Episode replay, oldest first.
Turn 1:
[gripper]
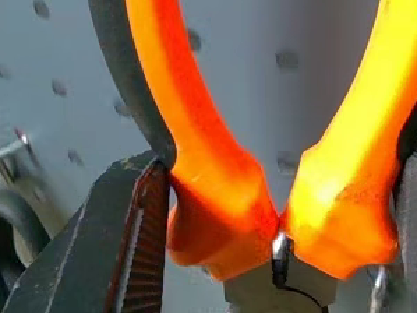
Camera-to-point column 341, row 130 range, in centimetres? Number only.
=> 8.4
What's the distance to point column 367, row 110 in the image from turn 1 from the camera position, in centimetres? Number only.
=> 8.1
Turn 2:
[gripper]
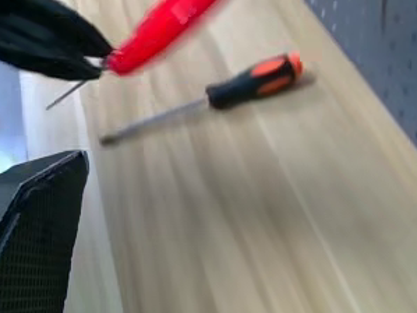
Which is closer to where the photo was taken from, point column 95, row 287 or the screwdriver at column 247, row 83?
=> point column 95, row 287
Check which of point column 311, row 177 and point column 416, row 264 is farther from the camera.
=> point column 311, row 177
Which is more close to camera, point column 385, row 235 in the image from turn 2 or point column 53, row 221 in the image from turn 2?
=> point column 53, row 221 in the image from turn 2
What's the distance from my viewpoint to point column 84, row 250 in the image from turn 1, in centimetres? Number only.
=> 6.9
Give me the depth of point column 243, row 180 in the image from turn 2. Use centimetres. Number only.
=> 41.4
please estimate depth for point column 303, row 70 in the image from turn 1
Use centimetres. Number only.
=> 11.5
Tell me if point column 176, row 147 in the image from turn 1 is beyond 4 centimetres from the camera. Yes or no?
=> yes
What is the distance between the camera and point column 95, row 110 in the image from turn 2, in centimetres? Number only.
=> 48.8
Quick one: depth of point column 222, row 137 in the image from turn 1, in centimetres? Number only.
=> 8.6
